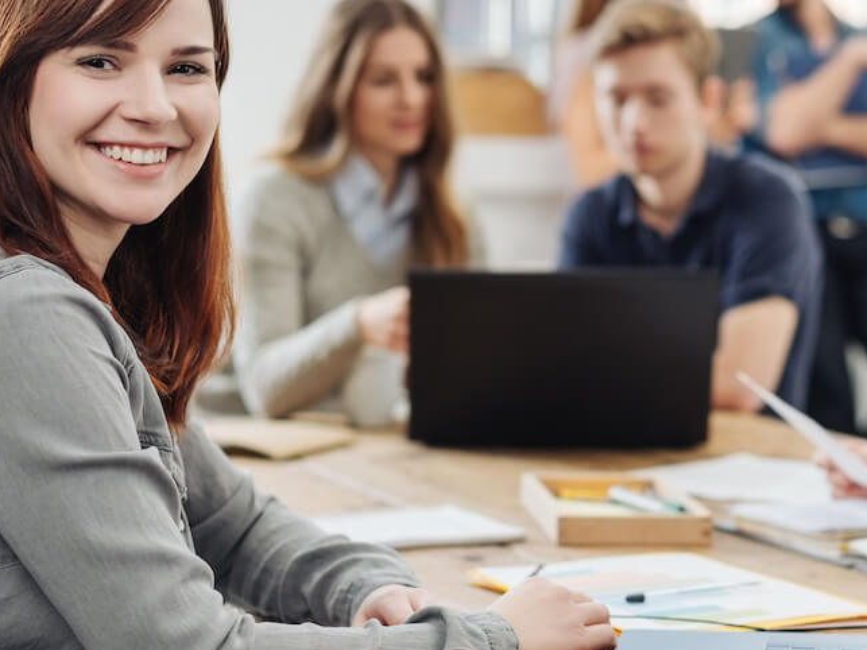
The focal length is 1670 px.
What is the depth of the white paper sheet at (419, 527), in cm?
179.5
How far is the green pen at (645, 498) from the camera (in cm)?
185.8
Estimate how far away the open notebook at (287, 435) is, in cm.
239.1
